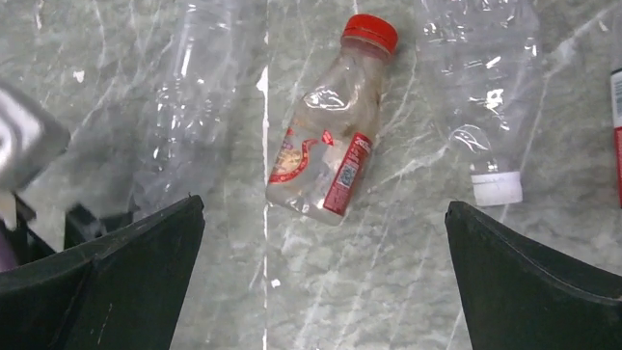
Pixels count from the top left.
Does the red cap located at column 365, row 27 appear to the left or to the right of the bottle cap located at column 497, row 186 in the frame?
left
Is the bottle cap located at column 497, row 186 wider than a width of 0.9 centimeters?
Yes
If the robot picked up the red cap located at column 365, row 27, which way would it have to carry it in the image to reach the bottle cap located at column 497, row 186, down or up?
down
